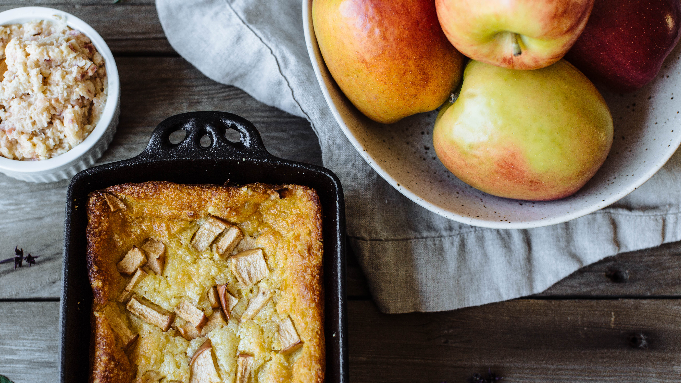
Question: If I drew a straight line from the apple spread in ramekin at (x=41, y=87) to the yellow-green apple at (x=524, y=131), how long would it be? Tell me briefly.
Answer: 227 mm or so.

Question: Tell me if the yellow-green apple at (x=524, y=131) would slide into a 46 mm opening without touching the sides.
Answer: no

